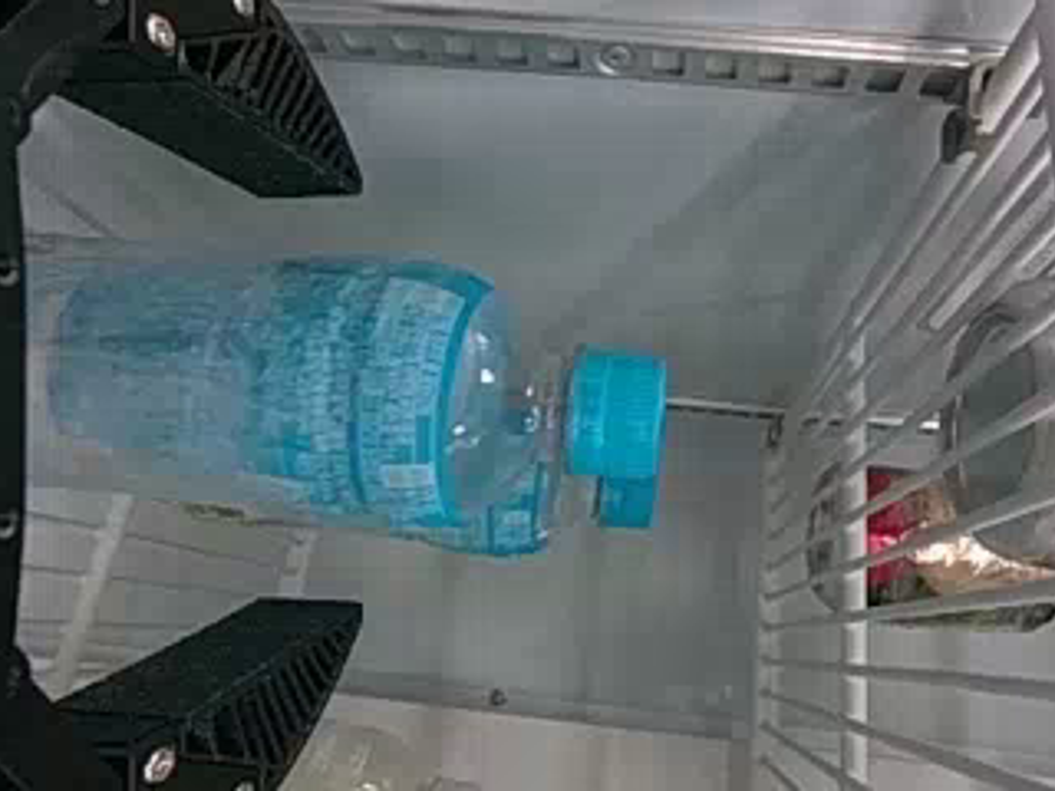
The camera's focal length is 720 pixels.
<question>How broad is the blue cap @ (x=614, y=416)? Give it in cm.</question>
<answer>2 cm.</answer>
